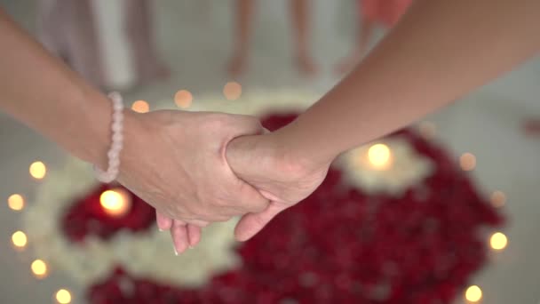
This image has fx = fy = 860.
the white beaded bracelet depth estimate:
59.8 centimeters
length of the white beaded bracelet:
6.2 centimeters
